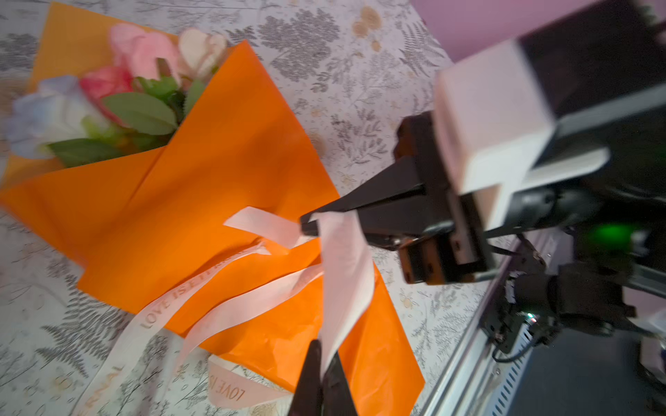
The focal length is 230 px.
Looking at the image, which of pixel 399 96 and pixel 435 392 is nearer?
pixel 435 392

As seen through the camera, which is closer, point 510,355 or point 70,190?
point 70,190

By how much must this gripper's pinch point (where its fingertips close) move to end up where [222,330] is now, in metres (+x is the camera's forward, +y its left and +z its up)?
(0.140, 0.100, -0.055)

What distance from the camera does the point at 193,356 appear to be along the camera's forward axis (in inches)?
10.06

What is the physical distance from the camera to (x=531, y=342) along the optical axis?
1.305 ft

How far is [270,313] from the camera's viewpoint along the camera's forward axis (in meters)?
0.256

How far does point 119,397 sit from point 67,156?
22.4 cm

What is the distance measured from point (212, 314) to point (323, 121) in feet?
0.934

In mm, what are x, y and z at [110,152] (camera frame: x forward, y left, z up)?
(236, 216, 63)

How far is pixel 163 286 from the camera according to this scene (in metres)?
0.227

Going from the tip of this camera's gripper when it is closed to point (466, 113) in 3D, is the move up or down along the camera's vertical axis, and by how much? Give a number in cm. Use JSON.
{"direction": "up", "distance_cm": 7.9}

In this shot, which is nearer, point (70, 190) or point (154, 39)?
point (70, 190)

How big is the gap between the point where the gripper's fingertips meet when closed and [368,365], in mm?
204

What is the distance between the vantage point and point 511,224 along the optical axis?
145mm

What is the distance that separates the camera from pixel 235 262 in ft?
0.827

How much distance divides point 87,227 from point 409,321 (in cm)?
39.3

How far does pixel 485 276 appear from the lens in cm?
12.4

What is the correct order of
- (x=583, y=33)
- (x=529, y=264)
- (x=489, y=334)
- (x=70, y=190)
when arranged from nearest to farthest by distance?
(x=583, y=33) → (x=70, y=190) → (x=489, y=334) → (x=529, y=264)

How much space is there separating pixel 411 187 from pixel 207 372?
0.916ft

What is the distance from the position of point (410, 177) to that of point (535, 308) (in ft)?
1.343

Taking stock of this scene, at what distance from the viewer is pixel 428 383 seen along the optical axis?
0.341 meters

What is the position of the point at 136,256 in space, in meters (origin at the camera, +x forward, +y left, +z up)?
(0.220, 0.177, -0.034)

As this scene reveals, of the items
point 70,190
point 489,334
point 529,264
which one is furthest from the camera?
point 529,264

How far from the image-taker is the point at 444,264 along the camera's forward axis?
5.92 inches

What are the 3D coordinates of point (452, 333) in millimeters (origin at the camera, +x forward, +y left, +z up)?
(369, -206, -172)

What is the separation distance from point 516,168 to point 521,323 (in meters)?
0.482

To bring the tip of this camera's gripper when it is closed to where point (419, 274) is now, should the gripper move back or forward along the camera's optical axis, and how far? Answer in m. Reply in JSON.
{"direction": "forward", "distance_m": 0.072}
